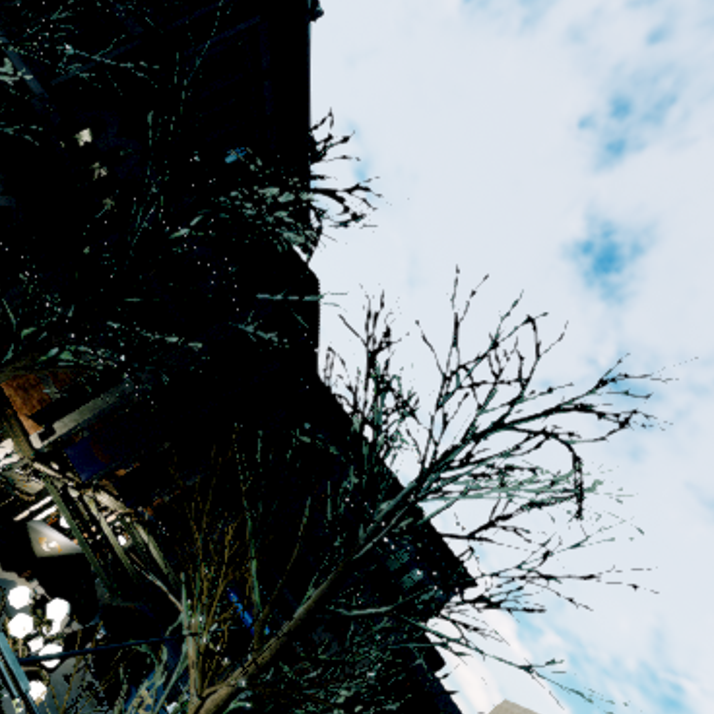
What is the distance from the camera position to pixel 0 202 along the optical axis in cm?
1339

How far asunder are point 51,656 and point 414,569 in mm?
26078

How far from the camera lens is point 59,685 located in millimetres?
14433

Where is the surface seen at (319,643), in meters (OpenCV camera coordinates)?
(-1.65, 12.25, 25.53)

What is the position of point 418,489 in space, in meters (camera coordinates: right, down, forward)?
(0.65, 1.47, 6.65)

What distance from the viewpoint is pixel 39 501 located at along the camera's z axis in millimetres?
13459

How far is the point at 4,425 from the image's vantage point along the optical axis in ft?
37.7

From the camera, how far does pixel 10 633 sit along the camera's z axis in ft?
21.1

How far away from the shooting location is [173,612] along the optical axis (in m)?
25.6

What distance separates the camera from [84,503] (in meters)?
13.8

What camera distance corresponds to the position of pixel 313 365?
16.9m

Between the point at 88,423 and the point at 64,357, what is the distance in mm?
2713

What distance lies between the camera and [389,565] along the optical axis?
27.0m

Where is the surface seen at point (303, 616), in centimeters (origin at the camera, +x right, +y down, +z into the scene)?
(-60, 290, 667)
